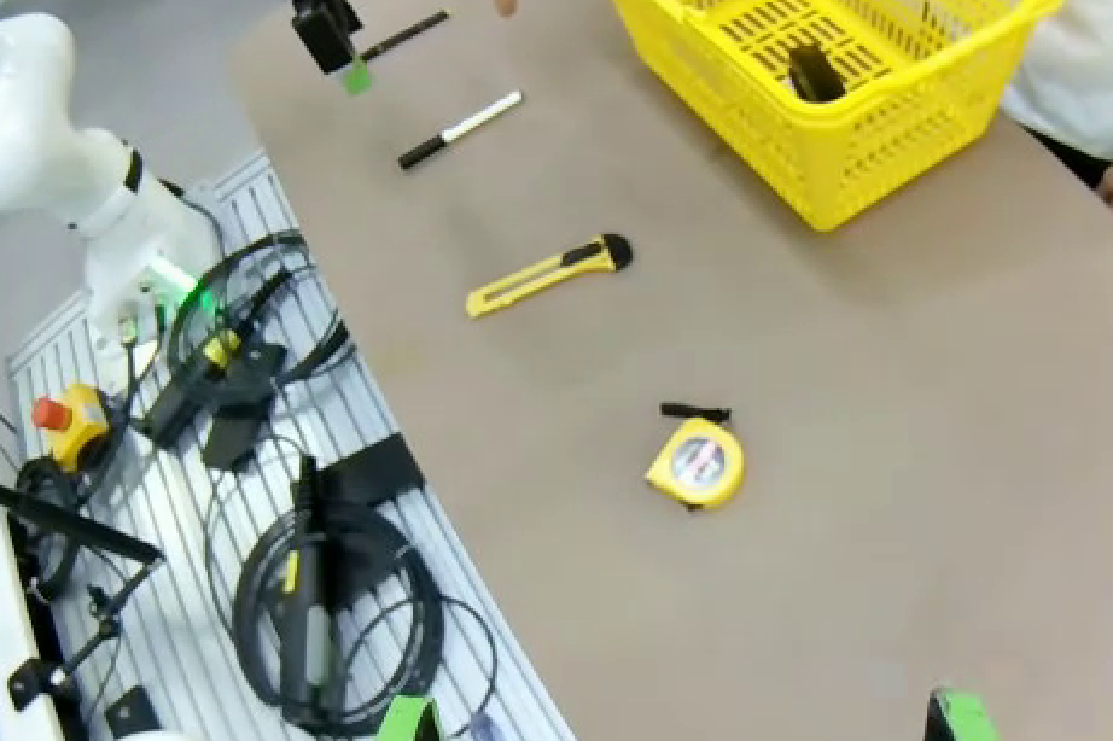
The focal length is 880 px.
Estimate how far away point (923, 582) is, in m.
0.586
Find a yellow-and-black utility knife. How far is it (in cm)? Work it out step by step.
Pixel: (604, 257)
Endpoints: (468, 300), (630, 246)
Size in pixels = √((630 - 468)² + (300 - 246)²) = 171 px
Physical size ≈ 14.3 cm
Depth = focal length × physical size / size in pixels = 880 × 14.3 / 171 = 73.6 cm
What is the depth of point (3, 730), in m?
0.721
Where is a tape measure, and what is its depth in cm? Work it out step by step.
Pixel: (701, 464)
Endpoints: (690, 507), (701, 409)
Size in pixels = √((701 - 690)² + (507 - 409)²) = 99 px
Physical size ≈ 7.3 cm
Depth = focal length × physical size / size in pixels = 880 × 7.3 / 99 = 64.9 cm
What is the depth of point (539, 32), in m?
0.837
